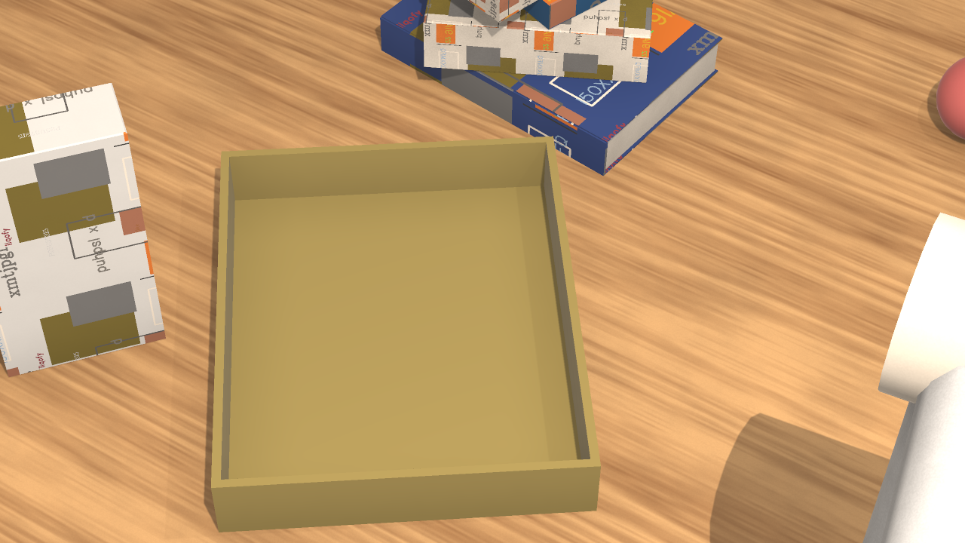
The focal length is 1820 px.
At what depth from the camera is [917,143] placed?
1.182 m

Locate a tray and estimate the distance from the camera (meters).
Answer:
[397,338], 1.064 meters

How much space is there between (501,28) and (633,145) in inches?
4.52

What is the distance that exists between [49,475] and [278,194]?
0.238 m

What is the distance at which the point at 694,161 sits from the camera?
1169mm

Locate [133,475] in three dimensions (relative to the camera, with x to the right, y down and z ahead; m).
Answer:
(-0.192, 0.112, 1.001)

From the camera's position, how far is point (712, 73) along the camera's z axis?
1224 millimetres

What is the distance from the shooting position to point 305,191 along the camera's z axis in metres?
1.137

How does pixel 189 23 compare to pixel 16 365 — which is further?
pixel 189 23

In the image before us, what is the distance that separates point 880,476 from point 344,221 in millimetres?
359

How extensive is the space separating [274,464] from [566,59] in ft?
1.103

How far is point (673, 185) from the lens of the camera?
3.788ft

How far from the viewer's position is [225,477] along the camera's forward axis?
3.213 feet

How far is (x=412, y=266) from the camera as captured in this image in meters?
1.102

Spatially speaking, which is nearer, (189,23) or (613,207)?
(613,207)

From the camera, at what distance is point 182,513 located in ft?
3.231

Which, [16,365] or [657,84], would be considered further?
[657,84]

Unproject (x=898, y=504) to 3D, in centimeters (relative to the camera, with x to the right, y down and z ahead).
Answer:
(14.0, 7.9, 61.5)
